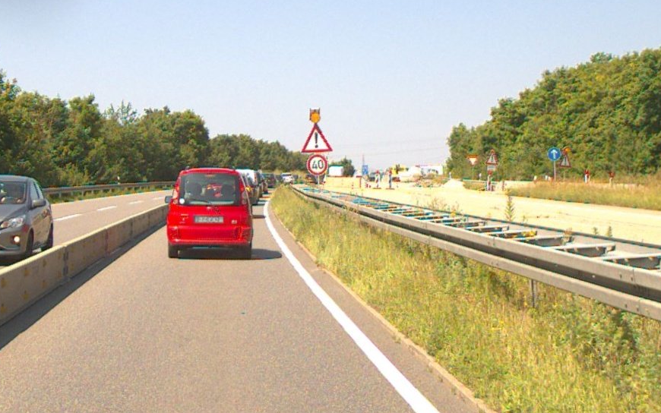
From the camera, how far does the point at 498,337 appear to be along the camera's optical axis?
10.3 m

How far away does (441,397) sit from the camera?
347 inches

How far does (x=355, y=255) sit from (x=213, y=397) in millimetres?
10718

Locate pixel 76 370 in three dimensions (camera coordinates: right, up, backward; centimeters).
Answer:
(-201, -125, -963)

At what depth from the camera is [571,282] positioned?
32.3 feet

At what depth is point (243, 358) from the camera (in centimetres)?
1055

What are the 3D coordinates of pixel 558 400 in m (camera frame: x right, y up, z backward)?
(1.36, -1.11, -7.56)

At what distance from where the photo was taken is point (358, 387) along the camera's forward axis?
9114mm

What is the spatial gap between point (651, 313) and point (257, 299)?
8.09 m

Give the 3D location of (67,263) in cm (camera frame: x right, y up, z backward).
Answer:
(-375, -78, -1726)

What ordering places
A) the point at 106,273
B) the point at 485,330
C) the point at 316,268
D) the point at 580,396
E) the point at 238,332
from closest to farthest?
the point at 580,396, the point at 485,330, the point at 238,332, the point at 106,273, the point at 316,268

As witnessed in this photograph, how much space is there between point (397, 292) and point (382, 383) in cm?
529

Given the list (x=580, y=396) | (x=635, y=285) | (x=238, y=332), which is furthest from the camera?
(x=238, y=332)

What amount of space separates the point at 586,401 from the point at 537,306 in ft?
13.3

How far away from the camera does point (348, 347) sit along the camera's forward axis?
11361mm

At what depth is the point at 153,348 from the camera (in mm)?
11032

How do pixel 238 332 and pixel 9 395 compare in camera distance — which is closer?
pixel 9 395

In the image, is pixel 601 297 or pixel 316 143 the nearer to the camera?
pixel 601 297

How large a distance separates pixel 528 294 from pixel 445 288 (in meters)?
1.28

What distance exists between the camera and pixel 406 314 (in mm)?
12988

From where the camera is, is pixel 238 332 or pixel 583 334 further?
pixel 238 332

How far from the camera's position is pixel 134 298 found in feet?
50.4

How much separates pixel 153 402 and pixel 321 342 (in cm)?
348
